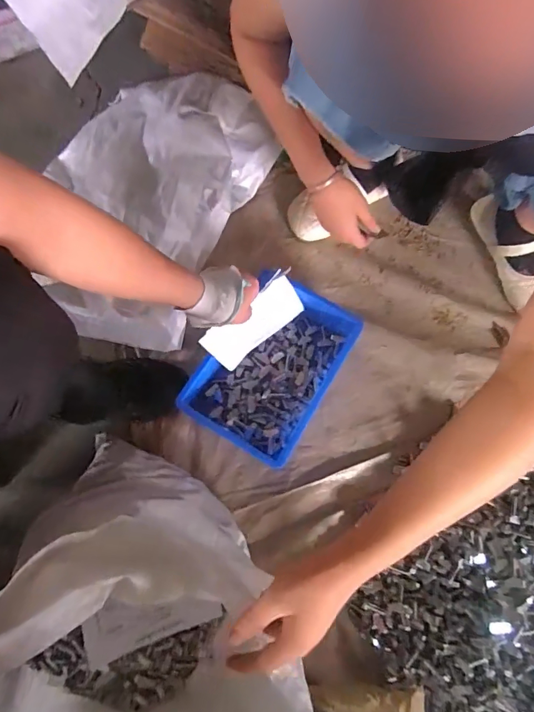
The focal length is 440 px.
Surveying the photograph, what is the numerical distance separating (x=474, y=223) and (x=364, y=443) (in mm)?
433

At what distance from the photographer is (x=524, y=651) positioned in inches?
21.34

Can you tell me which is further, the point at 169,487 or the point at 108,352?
the point at 108,352

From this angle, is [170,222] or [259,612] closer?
[259,612]

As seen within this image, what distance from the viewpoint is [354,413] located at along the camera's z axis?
0.68 metres

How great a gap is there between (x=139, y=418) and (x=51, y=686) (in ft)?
1.07

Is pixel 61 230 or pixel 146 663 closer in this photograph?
pixel 61 230

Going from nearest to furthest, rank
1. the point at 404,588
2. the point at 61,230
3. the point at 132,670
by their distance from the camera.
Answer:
the point at 61,230 → the point at 132,670 → the point at 404,588

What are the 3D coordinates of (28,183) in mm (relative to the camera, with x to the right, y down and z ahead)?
(-167, -121, 308)

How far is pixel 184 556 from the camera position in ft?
1.36

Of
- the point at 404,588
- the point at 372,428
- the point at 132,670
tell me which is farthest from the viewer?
the point at 372,428

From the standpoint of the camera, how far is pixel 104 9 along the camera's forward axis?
0.58 metres

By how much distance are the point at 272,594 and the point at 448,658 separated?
1.176 feet

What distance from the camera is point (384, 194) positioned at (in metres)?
0.72

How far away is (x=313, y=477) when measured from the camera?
638 mm

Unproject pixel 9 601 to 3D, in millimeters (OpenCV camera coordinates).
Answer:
(-199, 189, 338)

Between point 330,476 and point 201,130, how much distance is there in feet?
1.84

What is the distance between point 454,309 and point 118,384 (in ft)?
1.82

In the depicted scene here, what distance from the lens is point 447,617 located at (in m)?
0.57

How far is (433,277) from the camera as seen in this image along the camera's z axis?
74.0 centimetres

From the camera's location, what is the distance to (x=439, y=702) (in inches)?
21.55

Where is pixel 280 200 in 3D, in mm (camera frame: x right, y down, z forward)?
(25, -281, 789)

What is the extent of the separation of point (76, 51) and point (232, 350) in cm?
46.2
